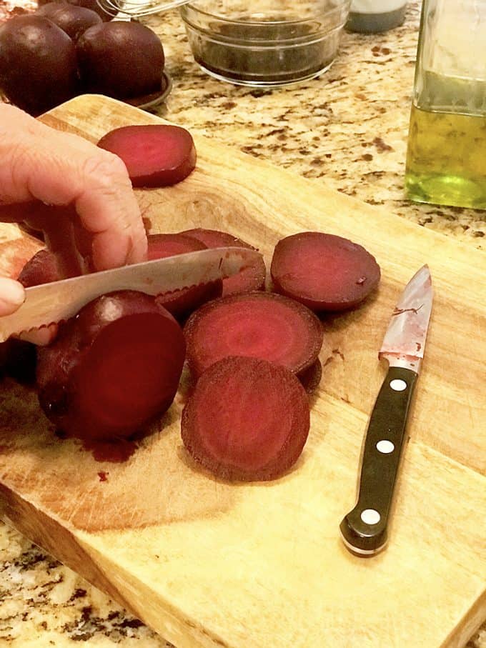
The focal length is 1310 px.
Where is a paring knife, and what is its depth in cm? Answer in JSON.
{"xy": [389, 419], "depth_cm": 68.3}
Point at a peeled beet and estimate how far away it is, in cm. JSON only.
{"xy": [111, 368], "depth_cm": 67.0}
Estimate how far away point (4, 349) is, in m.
0.720
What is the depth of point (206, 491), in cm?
66.5
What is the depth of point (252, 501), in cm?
65.9
